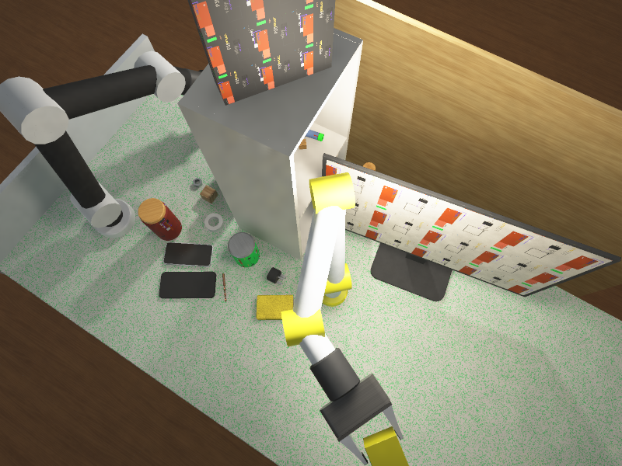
Question: Give the depth of the jar at (159, 219) relative to the camera. [centimeters]
Answer: 109.7 cm.

Question: Depth reading at the can at (243, 249) in centimeters?
Answer: Looks like 110.7 cm.

Question: Along the viewing direction, how far away is the charger at (275, 276) in centimeters?
Answer: The camera is 115.4 cm from the charger at (275, 276).

Question: Give the depth of the sponge at (273, 306) relative to the camera. [centimeters]
Answer: About 113.9 cm.

Question: What's the camera depth reading for the spot at (127, 209) in centimeters?
Answer: I'd estimate 122.9 cm.

